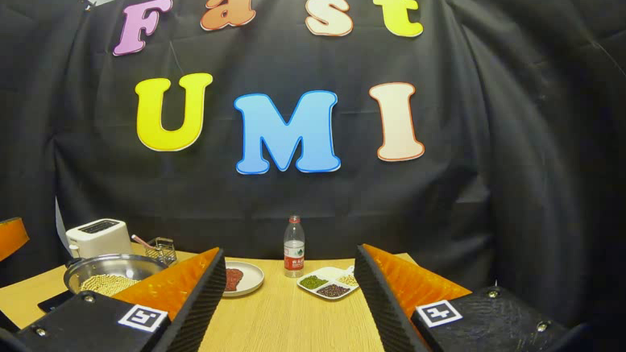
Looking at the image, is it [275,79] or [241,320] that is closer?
[241,320]

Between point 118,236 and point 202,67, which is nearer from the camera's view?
point 118,236

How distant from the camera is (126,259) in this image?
19.34 inches

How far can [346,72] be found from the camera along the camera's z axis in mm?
843

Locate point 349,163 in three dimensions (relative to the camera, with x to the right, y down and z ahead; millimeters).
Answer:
(121, -47, 853)

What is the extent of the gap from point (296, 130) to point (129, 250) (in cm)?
74.0

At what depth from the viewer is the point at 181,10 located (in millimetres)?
813

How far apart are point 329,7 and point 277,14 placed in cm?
21.7

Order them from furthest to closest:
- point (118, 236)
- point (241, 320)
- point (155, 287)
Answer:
point (118, 236)
point (241, 320)
point (155, 287)

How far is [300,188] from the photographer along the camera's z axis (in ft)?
2.82

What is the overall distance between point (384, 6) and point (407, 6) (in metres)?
0.10

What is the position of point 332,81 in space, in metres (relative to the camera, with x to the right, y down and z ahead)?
(0.073, -0.369, 0.844)

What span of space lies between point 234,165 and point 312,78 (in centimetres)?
44.0

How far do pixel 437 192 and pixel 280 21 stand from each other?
0.94 metres

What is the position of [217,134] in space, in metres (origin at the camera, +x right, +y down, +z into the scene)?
(-0.331, -0.159, 0.848)

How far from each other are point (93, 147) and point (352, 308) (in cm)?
113.0

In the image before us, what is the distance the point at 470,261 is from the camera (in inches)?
31.49

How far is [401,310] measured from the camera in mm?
86

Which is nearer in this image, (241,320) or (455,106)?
(241,320)

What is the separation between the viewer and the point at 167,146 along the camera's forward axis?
831mm

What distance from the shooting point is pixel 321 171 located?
85.5 cm

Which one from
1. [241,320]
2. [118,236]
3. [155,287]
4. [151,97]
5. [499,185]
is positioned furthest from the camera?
[151,97]

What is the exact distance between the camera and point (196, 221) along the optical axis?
859 millimetres
